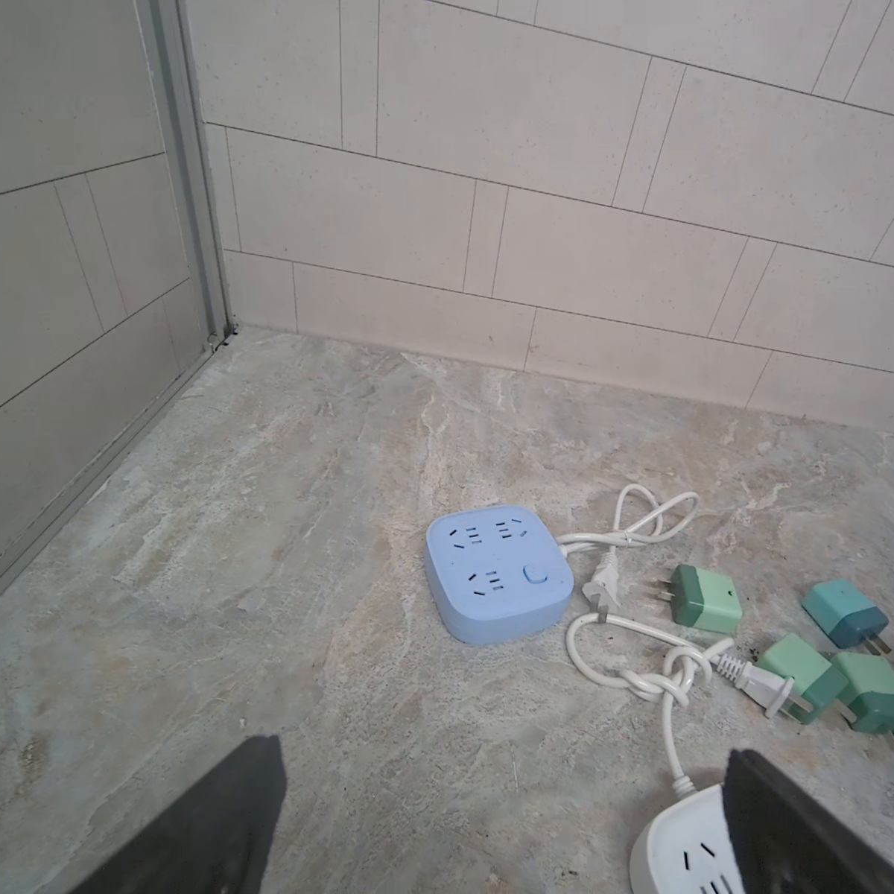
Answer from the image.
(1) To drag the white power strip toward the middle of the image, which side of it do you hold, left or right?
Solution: left
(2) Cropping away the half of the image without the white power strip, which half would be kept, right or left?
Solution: right
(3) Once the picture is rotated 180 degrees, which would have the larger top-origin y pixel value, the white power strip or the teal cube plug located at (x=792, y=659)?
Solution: the teal cube plug
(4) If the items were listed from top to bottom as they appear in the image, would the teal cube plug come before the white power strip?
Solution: yes
